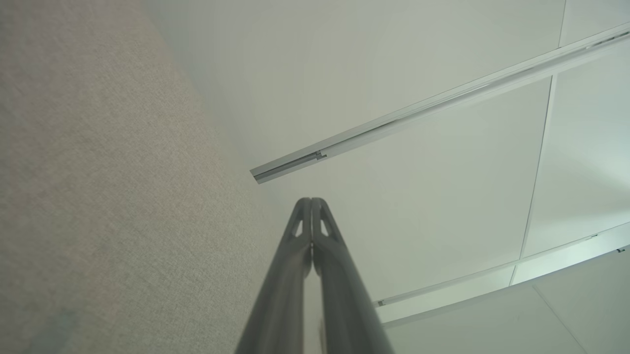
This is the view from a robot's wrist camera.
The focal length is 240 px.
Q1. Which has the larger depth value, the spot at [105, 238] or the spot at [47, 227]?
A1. spot at [105, 238]

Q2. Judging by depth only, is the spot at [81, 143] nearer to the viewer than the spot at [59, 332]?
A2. no

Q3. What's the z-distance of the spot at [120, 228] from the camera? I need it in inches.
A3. 6.6

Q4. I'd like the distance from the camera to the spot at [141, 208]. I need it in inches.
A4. 7.4

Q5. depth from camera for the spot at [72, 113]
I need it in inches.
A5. 6.2

